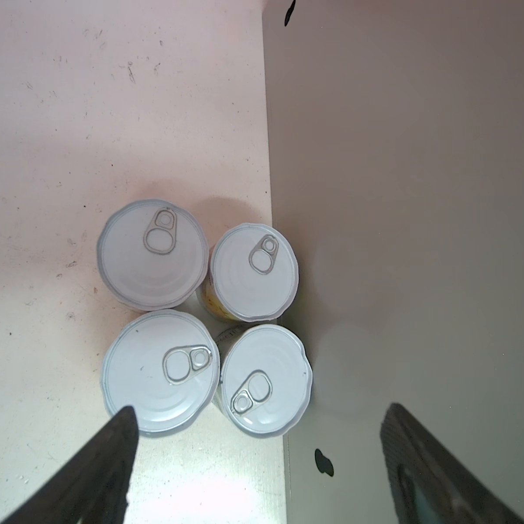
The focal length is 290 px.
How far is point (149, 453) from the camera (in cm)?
23.1
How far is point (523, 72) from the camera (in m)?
0.118
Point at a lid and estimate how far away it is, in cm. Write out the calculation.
Pixel: (161, 357)
Endpoints: (113, 342), (210, 400)
Apparent size = √((210 − 113)² + (400 − 342)²) = 113 px
True size ≈ 7.3 cm
Distance = focal length × true size / apparent size = 290 × 7.3 / 113 = 18.7 cm
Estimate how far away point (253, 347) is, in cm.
21.8
